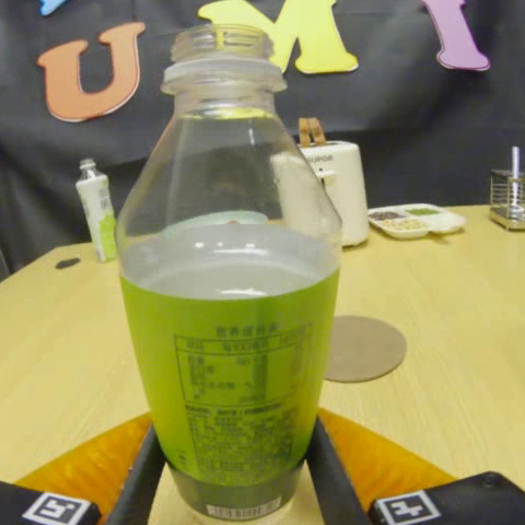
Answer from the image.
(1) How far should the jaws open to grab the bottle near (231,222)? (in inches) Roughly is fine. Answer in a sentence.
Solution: Side to side, the width of the bottle near (231,222) is about 2 inches.
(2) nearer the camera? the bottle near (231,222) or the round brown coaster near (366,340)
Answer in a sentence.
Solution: Between the bottle near (231,222) and the round brown coaster near (366,340), the one that comes first in depth is the bottle.
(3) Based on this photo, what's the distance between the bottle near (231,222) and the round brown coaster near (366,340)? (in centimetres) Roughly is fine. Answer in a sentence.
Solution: The real-world distance between the bottle near (231,222) and the round brown coaster near (366,340) is approximately 24 centimetres.
